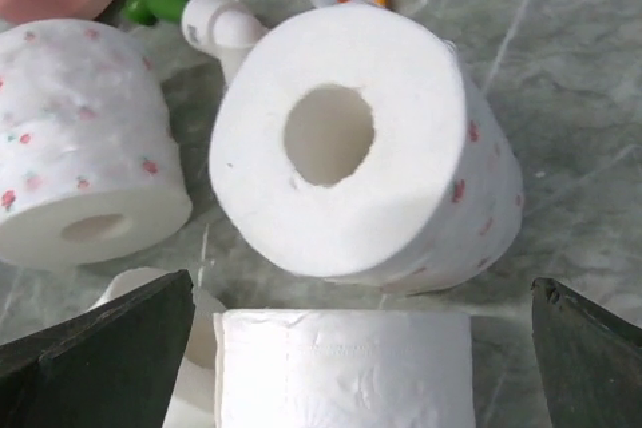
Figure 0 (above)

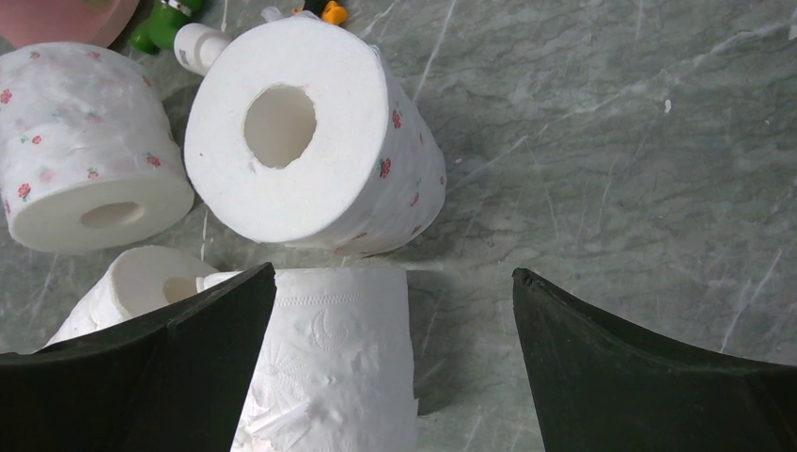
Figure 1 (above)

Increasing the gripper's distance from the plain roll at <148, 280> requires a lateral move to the right.
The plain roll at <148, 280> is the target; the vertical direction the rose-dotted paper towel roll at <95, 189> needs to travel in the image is down.
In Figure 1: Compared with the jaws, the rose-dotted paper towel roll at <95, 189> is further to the left in the image.
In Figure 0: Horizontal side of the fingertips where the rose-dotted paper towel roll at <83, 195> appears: left
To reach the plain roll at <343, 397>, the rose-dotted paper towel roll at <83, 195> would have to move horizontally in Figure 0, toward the right.
